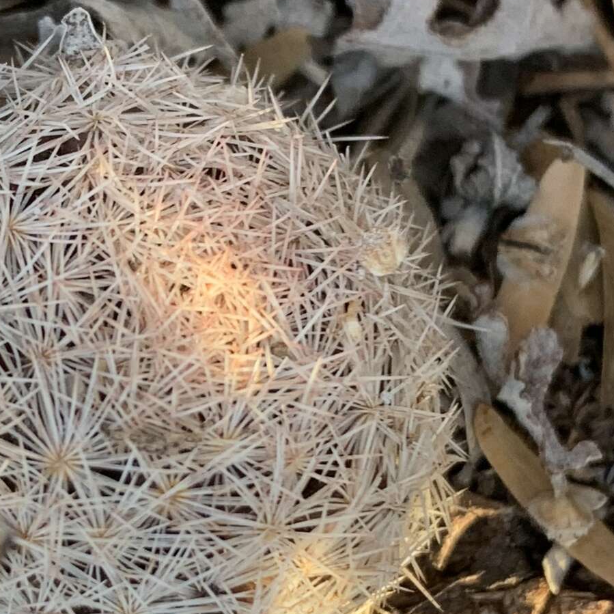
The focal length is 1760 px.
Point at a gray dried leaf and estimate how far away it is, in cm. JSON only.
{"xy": [455, 42], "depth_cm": 11.0}
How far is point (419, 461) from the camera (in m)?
0.09
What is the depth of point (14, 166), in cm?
8.9
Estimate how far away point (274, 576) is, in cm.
8.9
